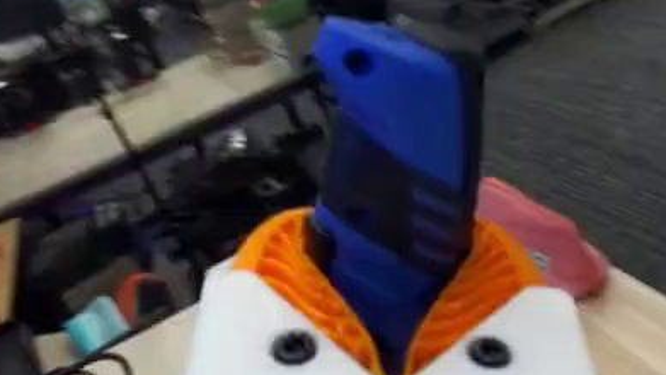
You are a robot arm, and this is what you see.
Input: From this vantage point, how far off is the spot at <256, 142>, in metres?
Output: roughly 2.88 m
Input: From this vantage point, how far off is the spot at <520, 26>, in metres?
Output: roughly 4.14 m
Input: From this vantage point, how far off is the spot at <65, 0>, in metres?
Output: roughly 4.35 m
Input: From this vantage point, how far off is the spot at <643, 208>, in metres?
Output: roughly 2.38 m
Input: From this vantage point, how far off is the spot at <551, 121>, in metres?
Output: roughly 3.20 m
Input: From this vantage point, how far off is the spot at <637, 186>, in metres?
Output: roughly 2.51 m
Input: For this image, determine the depth of the spot at <597, 79>. Use metres.
Output: roughly 3.45 m
Input: In three-dimensional space, how far apart are the spot at <256, 142> and the spot at <637, 186>, in metres?
Output: roughly 1.67 m
